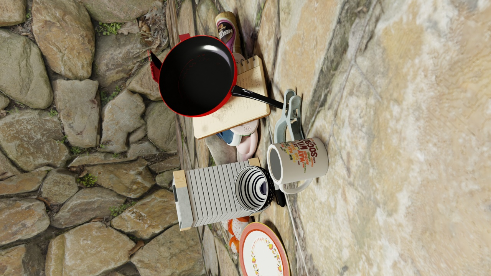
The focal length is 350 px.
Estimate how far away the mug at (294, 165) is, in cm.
65.8
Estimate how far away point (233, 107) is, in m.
0.89
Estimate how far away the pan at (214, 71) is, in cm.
85.5
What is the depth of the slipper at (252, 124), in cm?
95.9
